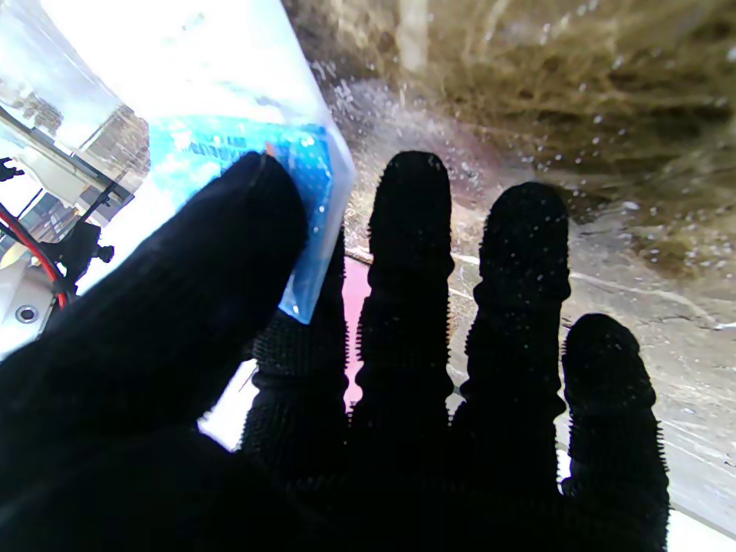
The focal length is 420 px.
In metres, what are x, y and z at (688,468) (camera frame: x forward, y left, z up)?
(0.262, -0.207, -0.124)

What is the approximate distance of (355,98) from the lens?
0.108 meters

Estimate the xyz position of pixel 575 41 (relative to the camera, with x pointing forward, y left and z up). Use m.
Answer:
(0.061, -0.031, 0.035)

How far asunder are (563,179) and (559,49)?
0.033 metres

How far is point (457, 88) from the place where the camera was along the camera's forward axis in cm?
8.4

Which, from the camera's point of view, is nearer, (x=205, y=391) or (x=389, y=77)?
(x=205, y=391)

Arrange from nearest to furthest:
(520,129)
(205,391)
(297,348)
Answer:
(205,391) < (520,129) < (297,348)

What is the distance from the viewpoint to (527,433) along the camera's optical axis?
0.094 meters

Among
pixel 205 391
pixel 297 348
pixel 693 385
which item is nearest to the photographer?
pixel 205 391

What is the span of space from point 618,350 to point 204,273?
3.97 inches

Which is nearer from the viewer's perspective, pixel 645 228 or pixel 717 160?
pixel 717 160

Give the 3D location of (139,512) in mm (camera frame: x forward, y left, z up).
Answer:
(46, 25, -26)

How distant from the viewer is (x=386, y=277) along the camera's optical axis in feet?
0.334

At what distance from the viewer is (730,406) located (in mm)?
146

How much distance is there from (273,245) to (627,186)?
69mm

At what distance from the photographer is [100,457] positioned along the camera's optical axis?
4.8cm

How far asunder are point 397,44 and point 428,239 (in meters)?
0.041

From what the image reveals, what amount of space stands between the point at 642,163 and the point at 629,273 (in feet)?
0.143

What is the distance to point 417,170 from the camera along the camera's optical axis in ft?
0.318

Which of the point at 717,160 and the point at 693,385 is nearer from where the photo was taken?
the point at 717,160

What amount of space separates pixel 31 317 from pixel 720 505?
0.548 m

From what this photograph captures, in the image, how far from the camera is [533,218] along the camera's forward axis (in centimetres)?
9.2

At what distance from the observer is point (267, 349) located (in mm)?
107
